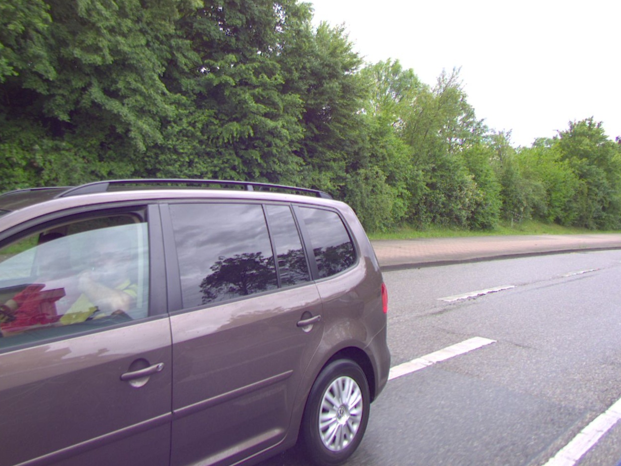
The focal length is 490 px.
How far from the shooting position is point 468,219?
30757 millimetres

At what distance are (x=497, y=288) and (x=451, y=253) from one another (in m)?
6.70

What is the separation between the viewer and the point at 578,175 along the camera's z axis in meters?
42.1

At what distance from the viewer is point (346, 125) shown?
22.0m

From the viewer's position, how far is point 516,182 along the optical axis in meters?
36.5

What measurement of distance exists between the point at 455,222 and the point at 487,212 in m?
2.39

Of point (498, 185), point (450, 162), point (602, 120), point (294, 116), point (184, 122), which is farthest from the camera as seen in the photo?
point (602, 120)

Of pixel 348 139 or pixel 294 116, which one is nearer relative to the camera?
pixel 294 116

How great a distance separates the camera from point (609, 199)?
157 ft

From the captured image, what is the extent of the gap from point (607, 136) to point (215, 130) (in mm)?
40708

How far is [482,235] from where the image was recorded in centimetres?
2630

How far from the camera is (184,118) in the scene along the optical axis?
16.0m

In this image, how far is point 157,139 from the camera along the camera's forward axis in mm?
15598

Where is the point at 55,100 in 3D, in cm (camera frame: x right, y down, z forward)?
(-742, -370, 1335)

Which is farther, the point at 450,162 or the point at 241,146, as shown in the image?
the point at 450,162

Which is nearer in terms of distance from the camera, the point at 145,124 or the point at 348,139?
the point at 145,124

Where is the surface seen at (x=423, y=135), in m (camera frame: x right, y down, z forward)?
(6.59, -5.54, 29.80)

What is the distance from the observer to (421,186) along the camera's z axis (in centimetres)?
2603

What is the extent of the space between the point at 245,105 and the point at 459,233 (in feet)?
45.6

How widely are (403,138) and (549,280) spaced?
1461 cm

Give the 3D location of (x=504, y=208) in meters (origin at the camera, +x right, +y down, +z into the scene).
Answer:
(13.55, -1.71, 36.67)

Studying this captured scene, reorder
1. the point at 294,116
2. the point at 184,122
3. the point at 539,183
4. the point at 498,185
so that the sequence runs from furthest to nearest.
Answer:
1. the point at 539,183
2. the point at 498,185
3. the point at 294,116
4. the point at 184,122

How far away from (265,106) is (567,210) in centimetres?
3318
